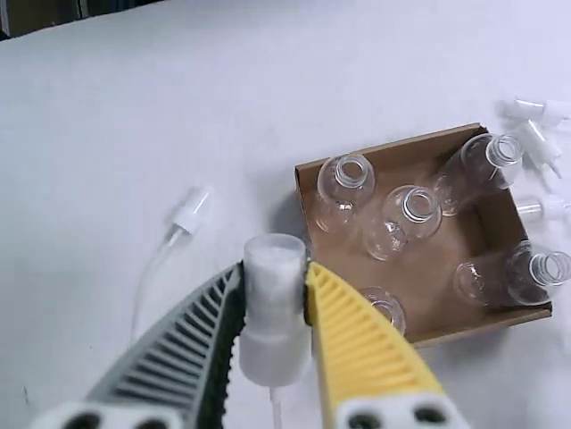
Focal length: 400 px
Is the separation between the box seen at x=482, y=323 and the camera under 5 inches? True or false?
false
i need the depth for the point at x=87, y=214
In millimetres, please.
approx. 374 millimetres
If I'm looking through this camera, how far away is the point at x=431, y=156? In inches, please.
approx. 14.7 inches
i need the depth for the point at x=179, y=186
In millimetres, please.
approx. 381 millimetres
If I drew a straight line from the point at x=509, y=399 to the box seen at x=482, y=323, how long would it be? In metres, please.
approx. 0.070 metres
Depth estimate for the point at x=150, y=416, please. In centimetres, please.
approx. 7.3 centimetres
